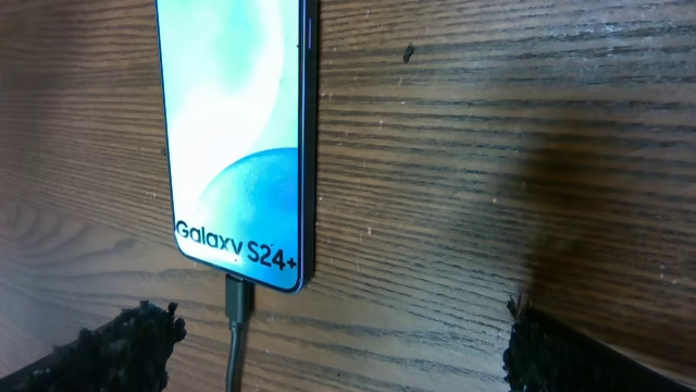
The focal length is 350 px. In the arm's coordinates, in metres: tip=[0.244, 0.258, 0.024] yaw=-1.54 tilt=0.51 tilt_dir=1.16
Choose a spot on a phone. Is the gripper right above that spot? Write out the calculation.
Phone: at (237, 44)
Going straight down, the gripper lands at: (389, 274)
Gap right in the picture ≈ -0.059 m
Gap up in the picture ≈ 0.081 m
Picture right, in the arm's axes = (cos(yaw), sin(yaw)) = (cos(-1.54), sin(-1.54)) = (0.031, -1.000)
Picture up, in the arm's axes = (-sin(yaw), cos(yaw)) = (1.000, 0.031)
Move = gap right · picture right + gap up · picture up = -0.059 · (0.031, -1.000) + 0.081 · (1.000, 0.031) = (0.079, 0.062) m
New position = tip + move = (0.244, 0.258) + (0.079, 0.062) = (0.323, 0.320) m
Distance to move = √(0.079² + 0.062²) = 0.100 m
Lined up (within 0.02 m)? 0.100 ≥ 0.02, so no
